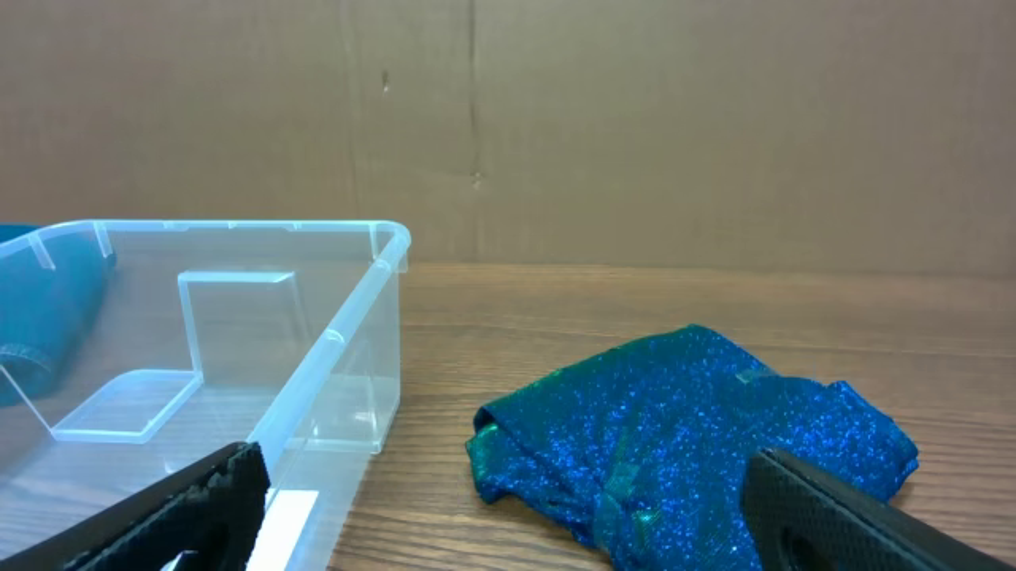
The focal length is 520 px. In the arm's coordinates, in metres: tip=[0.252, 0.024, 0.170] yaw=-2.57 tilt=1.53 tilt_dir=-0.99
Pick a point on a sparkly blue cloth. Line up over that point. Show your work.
Sparkly blue cloth: at (699, 436)
Going straight down, the gripper lands: below the picture
Offset right in the picture ≈ 0.113 m
Offset up in the picture ≈ 0.166 m
Picture right, in the arm's axes = (cos(yaw), sin(yaw)) = (cos(-2.57), sin(-2.57)) = (-0.841, -0.541)
Picture up, in the arm's axes = (-sin(yaw), cos(yaw)) = (0.541, -0.841)
Move = offset right * picture right + offset up * picture up = 0.113 * (-0.841, -0.541) + 0.166 * (0.541, -0.841) = (-0.005, -0.201) m
Goal = tip + move = (0.252, 0.024) + (-0.005, -0.201) = (0.247, -0.177) m
Length of the move = sqrt((-0.005)^2 + (-0.201)^2) = 0.201 m
Lined up already (within 0.02 m)? 0.201 >= 0.02, so no
